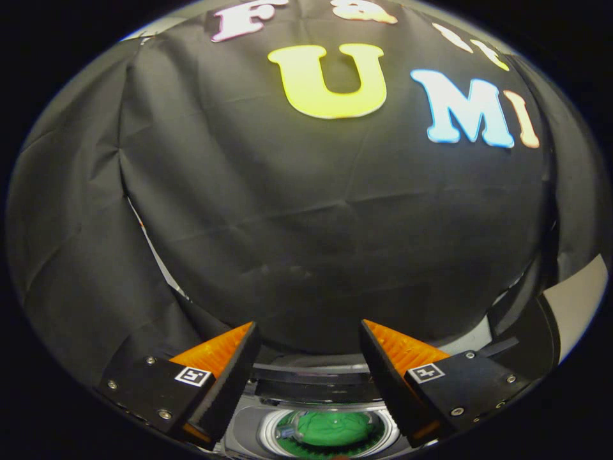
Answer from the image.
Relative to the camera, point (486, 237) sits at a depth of 581 millimetres.
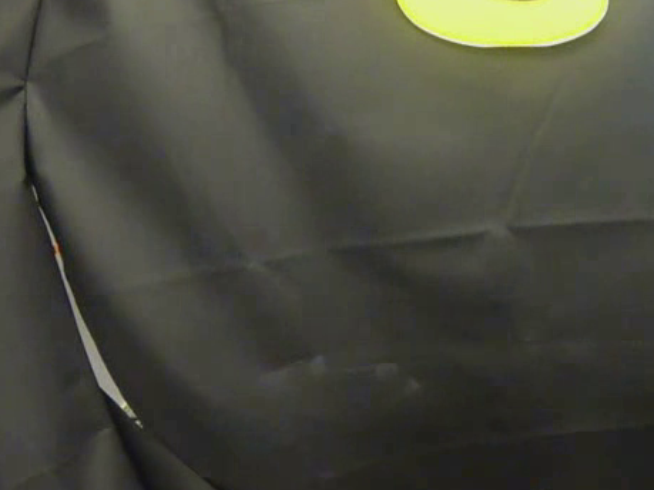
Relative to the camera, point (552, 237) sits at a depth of 537 millimetres.
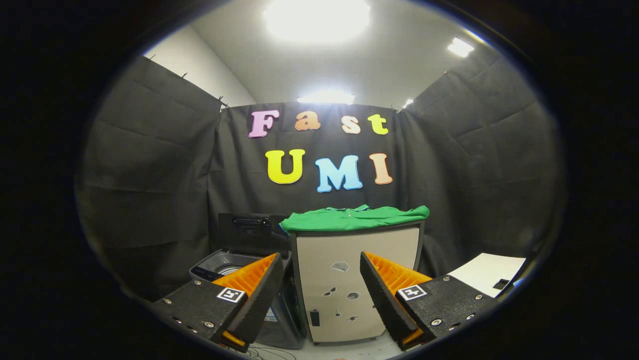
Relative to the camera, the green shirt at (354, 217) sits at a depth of 510 millimetres.
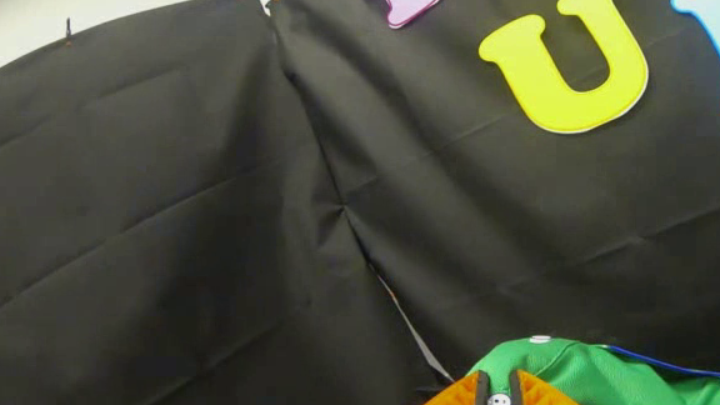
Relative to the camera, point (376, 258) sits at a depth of 986 millimetres.
